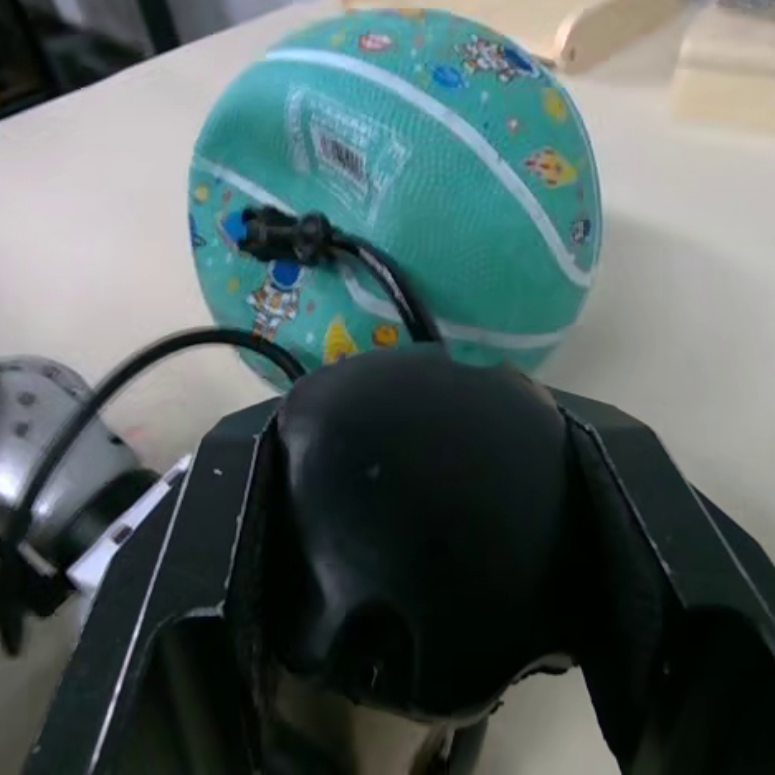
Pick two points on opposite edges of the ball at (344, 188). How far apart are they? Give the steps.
True size ≈ 17.2 cm
Edges: (190, 187), (599, 190)
Size in pixels = √((599 − 190)² + (190 − 187)²) = 409 px
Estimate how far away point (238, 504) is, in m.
0.07
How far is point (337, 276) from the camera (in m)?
0.24
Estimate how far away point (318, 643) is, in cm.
6.3
